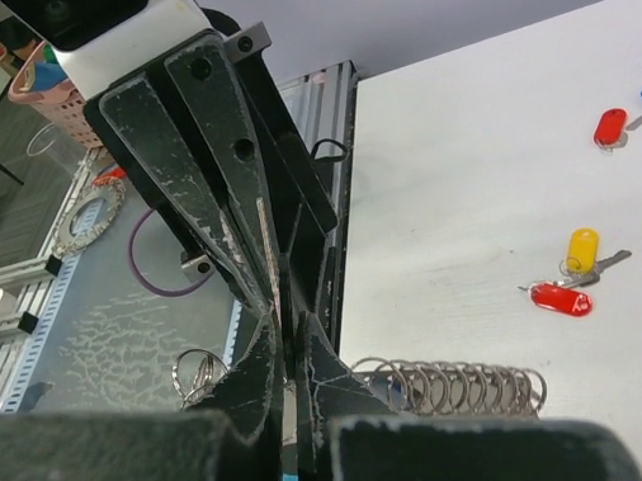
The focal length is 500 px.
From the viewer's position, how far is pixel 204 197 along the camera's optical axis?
0.590 ft

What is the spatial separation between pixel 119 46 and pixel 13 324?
0.708m

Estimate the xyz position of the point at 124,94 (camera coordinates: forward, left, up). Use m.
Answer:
(0.177, 0.070, 0.052)

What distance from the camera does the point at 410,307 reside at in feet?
1.638

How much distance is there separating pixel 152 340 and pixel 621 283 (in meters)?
0.515

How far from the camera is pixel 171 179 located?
180 millimetres

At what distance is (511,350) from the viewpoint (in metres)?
0.432

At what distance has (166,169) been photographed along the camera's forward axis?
0.590 feet

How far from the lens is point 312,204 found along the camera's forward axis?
223 millimetres

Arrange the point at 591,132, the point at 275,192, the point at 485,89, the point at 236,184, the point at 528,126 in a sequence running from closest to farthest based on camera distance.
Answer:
the point at 236,184 → the point at 275,192 → the point at 591,132 → the point at 528,126 → the point at 485,89

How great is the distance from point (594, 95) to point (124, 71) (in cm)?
53.2

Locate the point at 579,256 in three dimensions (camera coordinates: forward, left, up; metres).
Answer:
(0.449, -0.230, -0.015)

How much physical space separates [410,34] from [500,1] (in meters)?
0.127

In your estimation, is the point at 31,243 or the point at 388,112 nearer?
the point at 388,112

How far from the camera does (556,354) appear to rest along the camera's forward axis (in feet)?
1.362

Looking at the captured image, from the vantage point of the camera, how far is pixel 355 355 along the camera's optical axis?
493mm

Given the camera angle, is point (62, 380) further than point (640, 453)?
Yes

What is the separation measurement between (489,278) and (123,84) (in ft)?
1.292

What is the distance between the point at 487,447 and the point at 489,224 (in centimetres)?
51.0

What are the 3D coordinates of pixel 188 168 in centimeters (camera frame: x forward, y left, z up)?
(18.0, 4.8, 2.6)

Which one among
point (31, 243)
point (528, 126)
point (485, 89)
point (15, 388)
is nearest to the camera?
point (528, 126)

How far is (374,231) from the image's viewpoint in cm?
57.6

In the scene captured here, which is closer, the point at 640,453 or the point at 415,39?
the point at 640,453
